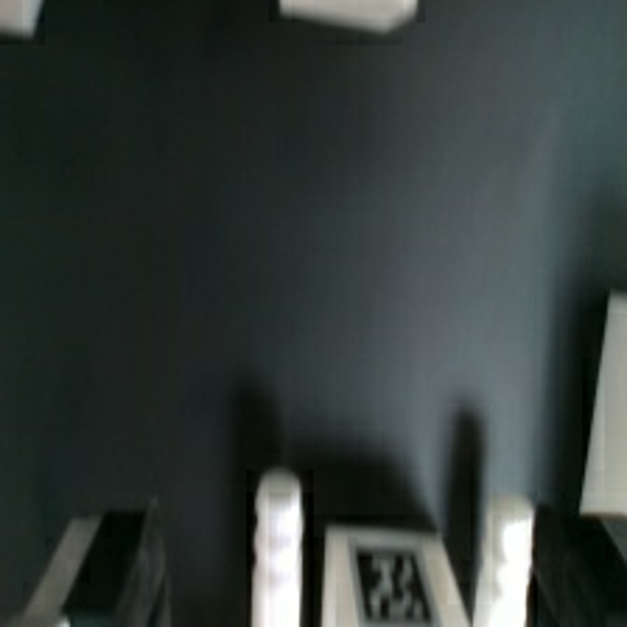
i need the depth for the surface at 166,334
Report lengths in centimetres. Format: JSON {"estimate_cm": 13.5}
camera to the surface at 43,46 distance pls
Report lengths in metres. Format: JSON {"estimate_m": 0.121}
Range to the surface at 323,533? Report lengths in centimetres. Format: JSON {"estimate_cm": 14.9}
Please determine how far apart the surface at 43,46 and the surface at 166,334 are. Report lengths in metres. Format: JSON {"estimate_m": 0.055}
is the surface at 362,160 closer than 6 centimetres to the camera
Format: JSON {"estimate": false}
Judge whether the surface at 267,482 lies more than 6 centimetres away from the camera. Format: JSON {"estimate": true}
